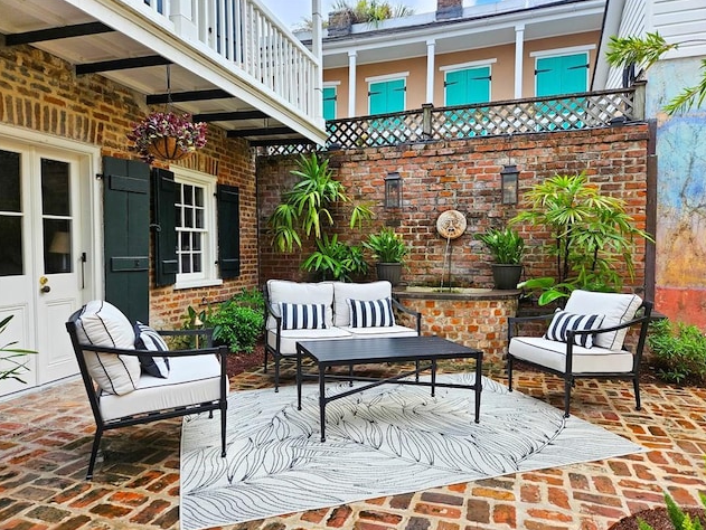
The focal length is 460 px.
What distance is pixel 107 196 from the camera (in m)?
4.42

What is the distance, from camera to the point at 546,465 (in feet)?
9.21

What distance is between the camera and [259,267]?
7.31 meters

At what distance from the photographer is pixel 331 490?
2505mm

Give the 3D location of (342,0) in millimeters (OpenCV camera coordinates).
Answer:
(-226, -5920, 10258)

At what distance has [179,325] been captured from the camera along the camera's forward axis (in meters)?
5.49

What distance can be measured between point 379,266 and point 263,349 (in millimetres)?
1884

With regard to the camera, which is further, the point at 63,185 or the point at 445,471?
the point at 63,185

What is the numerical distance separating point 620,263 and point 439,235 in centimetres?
225

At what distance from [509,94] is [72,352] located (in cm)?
887

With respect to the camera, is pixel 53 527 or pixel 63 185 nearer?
pixel 53 527

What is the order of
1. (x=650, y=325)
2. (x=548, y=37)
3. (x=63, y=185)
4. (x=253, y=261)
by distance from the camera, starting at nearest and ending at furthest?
(x=63, y=185) < (x=650, y=325) < (x=253, y=261) < (x=548, y=37)

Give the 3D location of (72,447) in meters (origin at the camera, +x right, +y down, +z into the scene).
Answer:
(-1.84, 1.20, 3.01)

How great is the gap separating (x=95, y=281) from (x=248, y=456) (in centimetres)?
257

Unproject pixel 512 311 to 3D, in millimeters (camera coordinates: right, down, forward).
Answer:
(1932, 560, 5551)

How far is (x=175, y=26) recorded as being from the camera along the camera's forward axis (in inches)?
146

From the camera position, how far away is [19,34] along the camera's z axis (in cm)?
346

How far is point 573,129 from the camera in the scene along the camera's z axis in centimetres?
585

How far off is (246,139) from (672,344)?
605 centimetres

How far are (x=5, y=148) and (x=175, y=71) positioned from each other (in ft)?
5.17

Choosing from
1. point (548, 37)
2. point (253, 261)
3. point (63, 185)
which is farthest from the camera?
point (548, 37)

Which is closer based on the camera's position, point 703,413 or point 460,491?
point 460,491

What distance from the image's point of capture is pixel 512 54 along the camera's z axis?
924 centimetres
